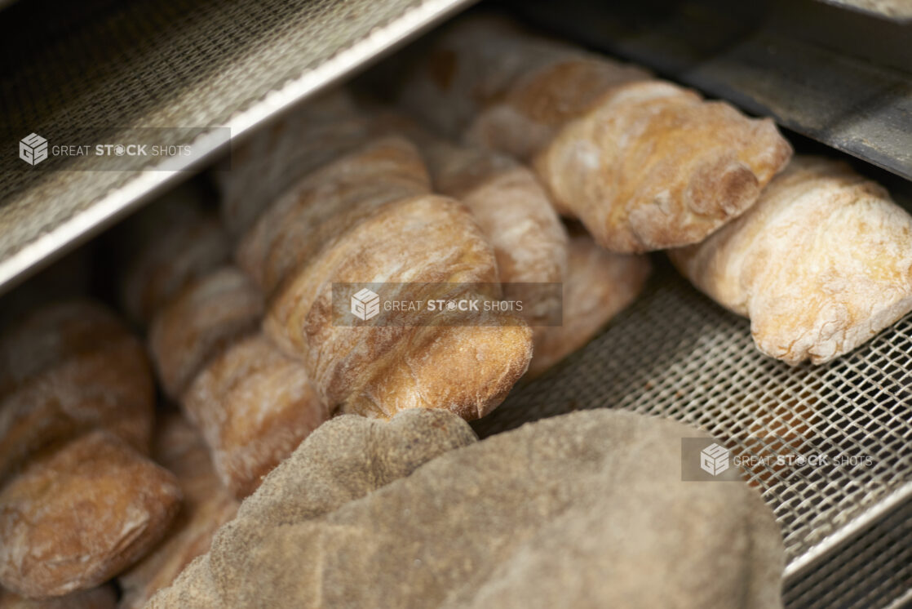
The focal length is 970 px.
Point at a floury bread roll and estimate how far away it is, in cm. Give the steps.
Position in the image: (600, 134)
Edge pixels: (425, 66), (756, 197)
Size in the image = √((756 - 425)² + (197 - 66)²) = 356 px
Physical size ≈ 20.0 cm
Distance = focal length · physical size / size in the image = 970 · 20.0 / 356 = 54.5 cm
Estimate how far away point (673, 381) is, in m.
0.511
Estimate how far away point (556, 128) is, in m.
0.573
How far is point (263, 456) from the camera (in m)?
0.509
